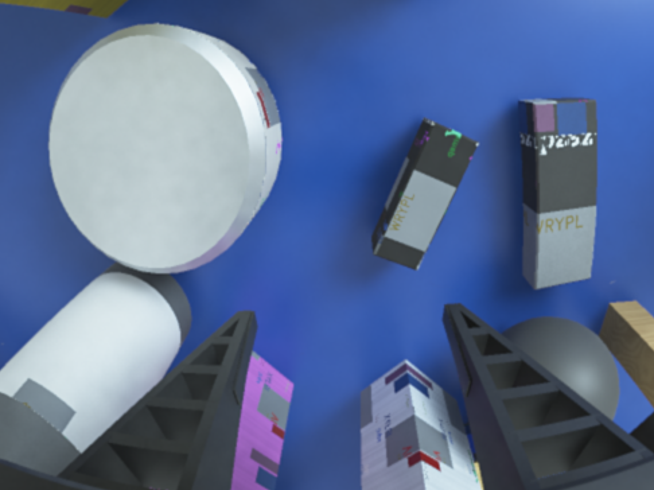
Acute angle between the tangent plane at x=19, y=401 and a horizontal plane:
89°
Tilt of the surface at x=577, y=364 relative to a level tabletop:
63°
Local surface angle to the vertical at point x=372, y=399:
0°
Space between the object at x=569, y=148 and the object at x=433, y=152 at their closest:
23mm
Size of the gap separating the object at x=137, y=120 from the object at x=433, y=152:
42mm
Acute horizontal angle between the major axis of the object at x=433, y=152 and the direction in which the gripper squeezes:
67°
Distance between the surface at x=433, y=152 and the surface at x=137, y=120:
95mm
